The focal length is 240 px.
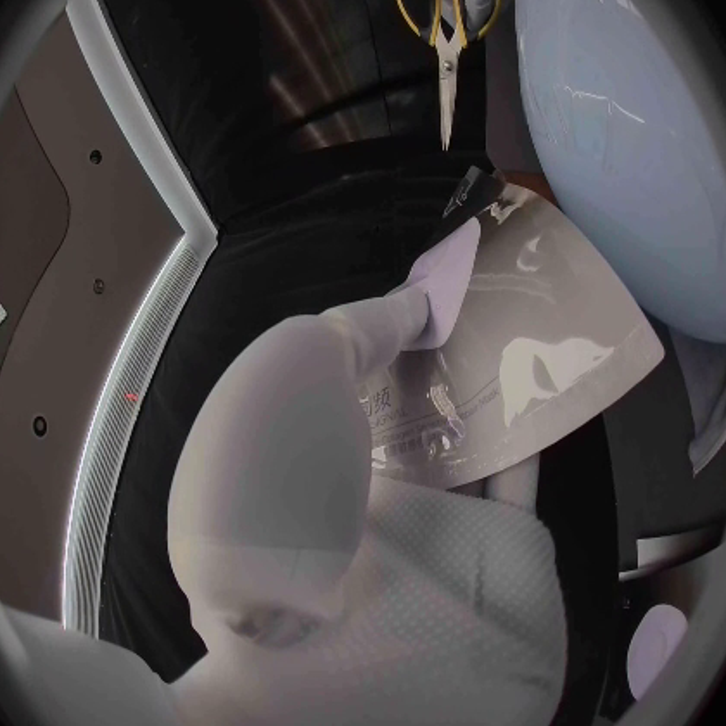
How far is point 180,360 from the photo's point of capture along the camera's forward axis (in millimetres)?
853

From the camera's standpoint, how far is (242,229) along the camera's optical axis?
114.6 cm

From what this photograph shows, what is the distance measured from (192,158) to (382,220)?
1012 millimetres

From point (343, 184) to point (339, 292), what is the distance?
1.836 ft

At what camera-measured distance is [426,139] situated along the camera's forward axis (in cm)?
89.4

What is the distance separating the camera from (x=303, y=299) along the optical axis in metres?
0.859

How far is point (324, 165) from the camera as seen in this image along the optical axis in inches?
38.90

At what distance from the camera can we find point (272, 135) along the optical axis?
0.846 m

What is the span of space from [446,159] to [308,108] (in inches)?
26.24

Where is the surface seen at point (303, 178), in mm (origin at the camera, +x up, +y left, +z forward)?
(746, 296, 1023)

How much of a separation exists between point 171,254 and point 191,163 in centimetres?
40.0

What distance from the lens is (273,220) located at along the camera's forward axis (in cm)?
109.8

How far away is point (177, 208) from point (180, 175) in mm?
142

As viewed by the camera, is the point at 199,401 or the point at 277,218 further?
the point at 277,218

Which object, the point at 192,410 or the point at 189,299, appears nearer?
the point at 192,410

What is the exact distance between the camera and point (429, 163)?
3.116 feet

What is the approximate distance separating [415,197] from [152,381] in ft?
4.552

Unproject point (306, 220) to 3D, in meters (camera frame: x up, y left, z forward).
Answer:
(0.564, 0.274, 1.055)

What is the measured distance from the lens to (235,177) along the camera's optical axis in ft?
3.122

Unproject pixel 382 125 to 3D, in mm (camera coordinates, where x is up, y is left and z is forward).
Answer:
(871, -100, 864)
